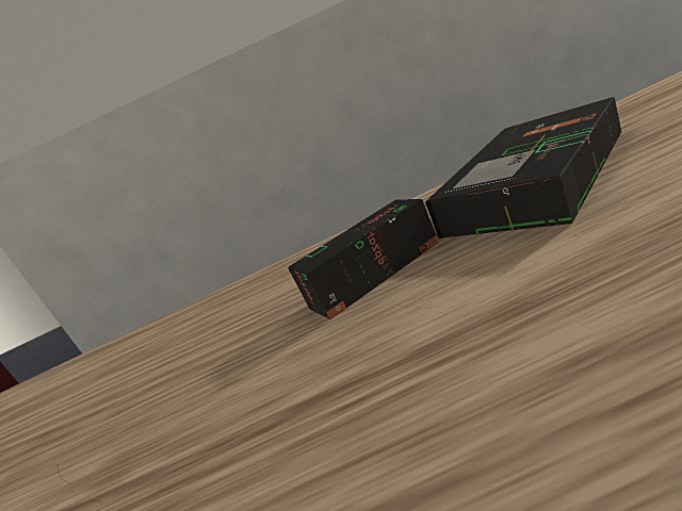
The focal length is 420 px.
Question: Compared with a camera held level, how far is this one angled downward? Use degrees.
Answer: 18

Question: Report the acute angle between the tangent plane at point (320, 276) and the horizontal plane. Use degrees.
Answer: 90

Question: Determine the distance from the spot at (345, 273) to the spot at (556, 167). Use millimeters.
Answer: 149

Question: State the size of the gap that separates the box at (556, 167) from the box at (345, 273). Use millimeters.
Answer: 5

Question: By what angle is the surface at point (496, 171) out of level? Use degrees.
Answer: 0

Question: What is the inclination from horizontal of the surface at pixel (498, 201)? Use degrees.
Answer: 90

